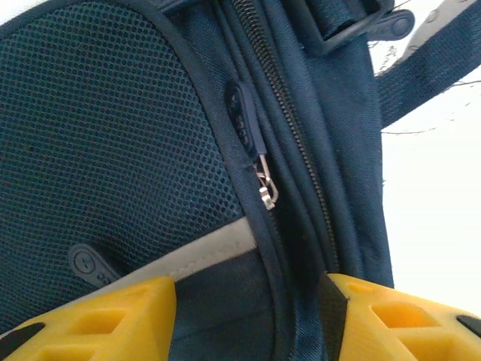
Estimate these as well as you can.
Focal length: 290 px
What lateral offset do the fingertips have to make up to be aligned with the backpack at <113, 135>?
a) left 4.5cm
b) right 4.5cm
a
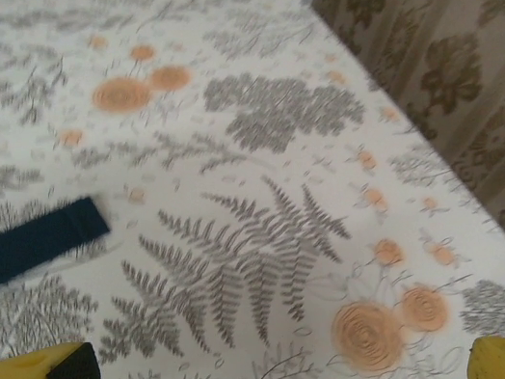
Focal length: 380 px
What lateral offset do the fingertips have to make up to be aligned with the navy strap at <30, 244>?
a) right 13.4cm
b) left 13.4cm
b
